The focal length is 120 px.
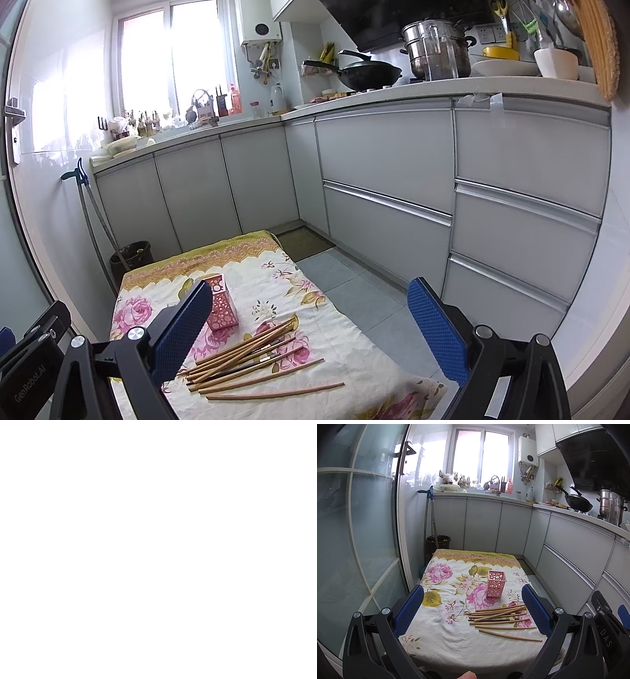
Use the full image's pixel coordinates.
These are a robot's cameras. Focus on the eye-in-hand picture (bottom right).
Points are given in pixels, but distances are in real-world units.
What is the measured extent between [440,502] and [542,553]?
1.22 m

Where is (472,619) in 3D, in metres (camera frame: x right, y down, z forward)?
(-0.003, 0.244, 0.391)

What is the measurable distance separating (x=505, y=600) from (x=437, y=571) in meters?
0.38

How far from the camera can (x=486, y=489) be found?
1686 millimetres

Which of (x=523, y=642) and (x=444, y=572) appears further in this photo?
(x=444, y=572)

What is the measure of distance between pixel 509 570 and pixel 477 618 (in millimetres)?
417

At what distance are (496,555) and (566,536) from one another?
600 millimetres

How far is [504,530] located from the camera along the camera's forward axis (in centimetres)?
139.0

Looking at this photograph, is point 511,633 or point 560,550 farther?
point 560,550

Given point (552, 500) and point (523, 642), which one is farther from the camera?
point (552, 500)

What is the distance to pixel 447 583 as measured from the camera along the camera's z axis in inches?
22.47

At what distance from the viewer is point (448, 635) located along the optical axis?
1.041 feet

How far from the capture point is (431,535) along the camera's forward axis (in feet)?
4.48

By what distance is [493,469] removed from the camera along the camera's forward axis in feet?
5.41

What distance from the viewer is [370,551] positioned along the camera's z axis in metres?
0.28

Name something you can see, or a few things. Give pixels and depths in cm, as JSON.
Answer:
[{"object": "floral cloth", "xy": [438, 640], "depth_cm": 29.3}, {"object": "chopsticks", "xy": [500, 617], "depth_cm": 40.5}, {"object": "upright pink holder", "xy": [496, 584], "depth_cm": 47.8}]

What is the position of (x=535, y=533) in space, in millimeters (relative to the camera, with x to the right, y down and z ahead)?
(700, -214, 1244)

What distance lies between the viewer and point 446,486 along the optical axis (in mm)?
1322
